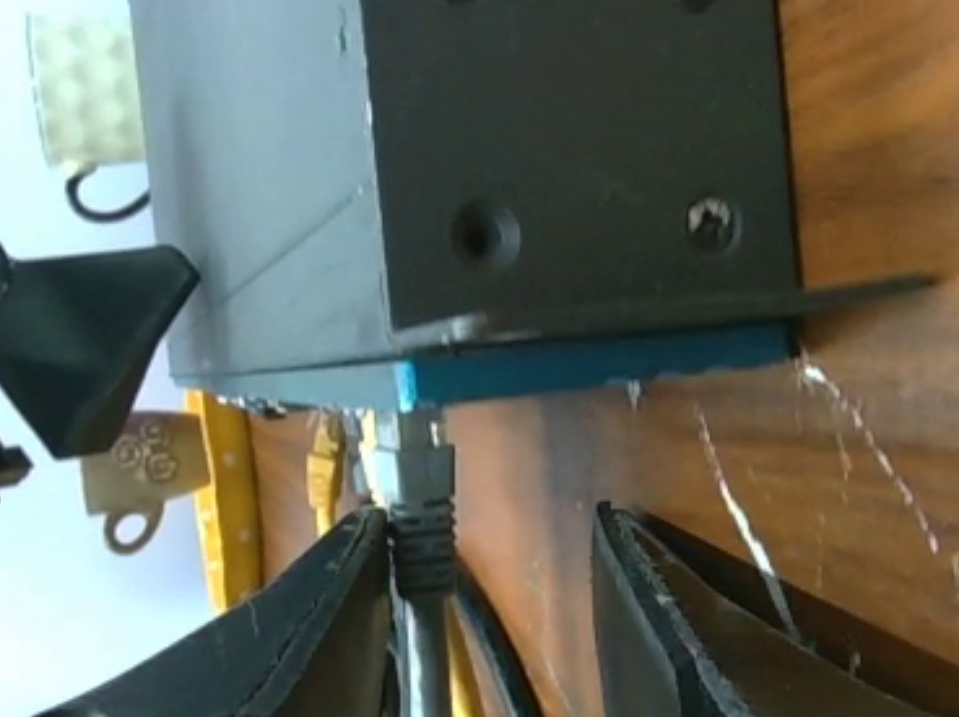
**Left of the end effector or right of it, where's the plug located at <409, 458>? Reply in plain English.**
For alignment with the plug located at <409, 458>, the direction of travel is left.

